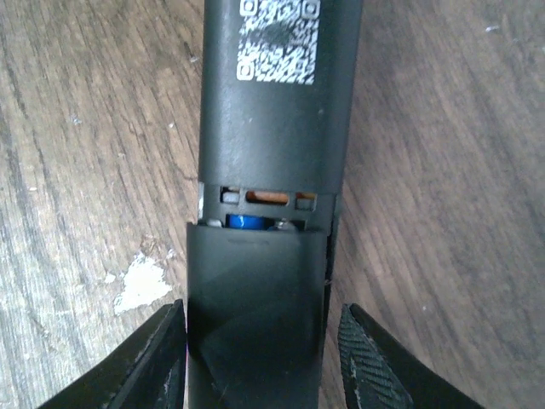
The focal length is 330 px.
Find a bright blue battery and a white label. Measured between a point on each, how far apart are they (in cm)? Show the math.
Bright blue battery: at (237, 221), depth ≈ 8.7 cm
White label: at (278, 30), depth ≈ 8.0 cm
Difference in the image plane ≈ 4.8 cm
Depth difference = 8.7 - 8.0 = 0.7 cm
Straight-line distance = √(difference in the image plane² + depth difference²) = √(4.8² + 0.7²) = 4.9 cm
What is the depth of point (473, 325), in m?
0.116
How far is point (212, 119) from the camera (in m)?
0.085
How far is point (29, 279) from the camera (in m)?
0.113
